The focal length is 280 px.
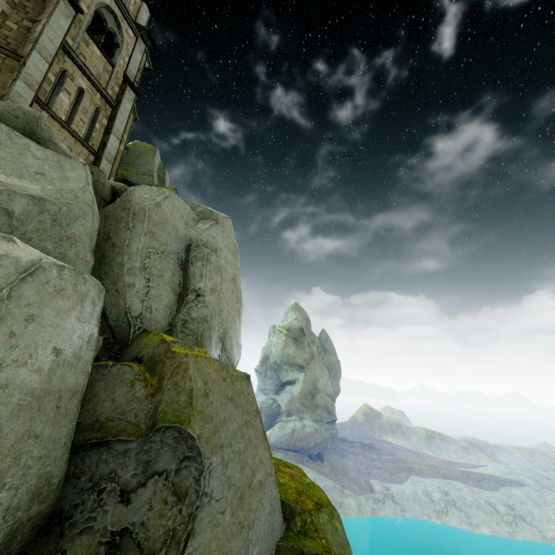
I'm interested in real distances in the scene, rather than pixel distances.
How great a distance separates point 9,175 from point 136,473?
8.12 m

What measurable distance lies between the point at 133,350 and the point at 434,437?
76.5 m

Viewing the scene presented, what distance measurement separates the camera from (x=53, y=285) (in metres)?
5.06

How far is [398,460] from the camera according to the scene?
160 feet

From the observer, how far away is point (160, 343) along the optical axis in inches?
336

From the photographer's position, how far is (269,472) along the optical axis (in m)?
8.16

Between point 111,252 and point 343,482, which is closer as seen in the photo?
point 111,252

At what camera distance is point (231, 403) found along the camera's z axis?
27.1 feet

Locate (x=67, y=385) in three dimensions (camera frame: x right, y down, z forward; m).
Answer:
(-4.21, 2.16, 5.56)

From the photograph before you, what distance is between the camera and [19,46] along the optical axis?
11531mm

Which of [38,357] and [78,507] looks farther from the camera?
[78,507]

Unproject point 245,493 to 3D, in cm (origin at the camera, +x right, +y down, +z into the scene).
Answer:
(-81, 556, 714)

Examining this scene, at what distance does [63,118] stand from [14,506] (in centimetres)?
1508

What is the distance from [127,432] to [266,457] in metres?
4.11

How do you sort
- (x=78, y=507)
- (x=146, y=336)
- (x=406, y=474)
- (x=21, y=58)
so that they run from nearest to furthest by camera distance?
(x=78, y=507) → (x=146, y=336) → (x=21, y=58) → (x=406, y=474)

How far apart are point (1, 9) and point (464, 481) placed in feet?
212

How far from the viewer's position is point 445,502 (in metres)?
37.1

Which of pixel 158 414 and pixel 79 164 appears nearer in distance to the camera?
pixel 158 414

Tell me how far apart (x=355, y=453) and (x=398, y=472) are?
8.51 m

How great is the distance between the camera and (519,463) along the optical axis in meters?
60.7

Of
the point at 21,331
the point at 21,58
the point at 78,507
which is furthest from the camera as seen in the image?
the point at 21,58

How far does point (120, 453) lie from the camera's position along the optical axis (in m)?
6.24

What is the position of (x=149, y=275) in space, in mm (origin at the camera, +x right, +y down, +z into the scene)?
(-4854, -82, 10531)
